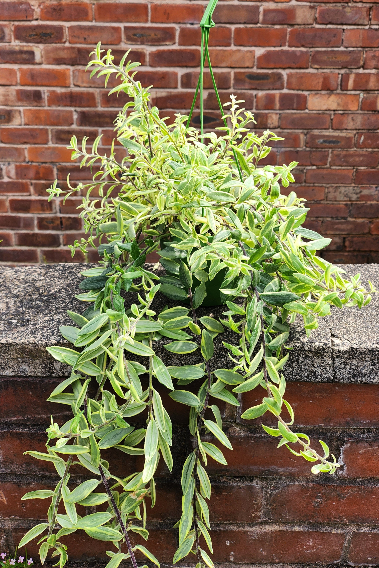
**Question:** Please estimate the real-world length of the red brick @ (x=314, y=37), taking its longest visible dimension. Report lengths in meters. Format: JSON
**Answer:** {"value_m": 0.20}

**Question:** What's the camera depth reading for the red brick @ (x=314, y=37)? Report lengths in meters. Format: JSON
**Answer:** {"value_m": 2.10}

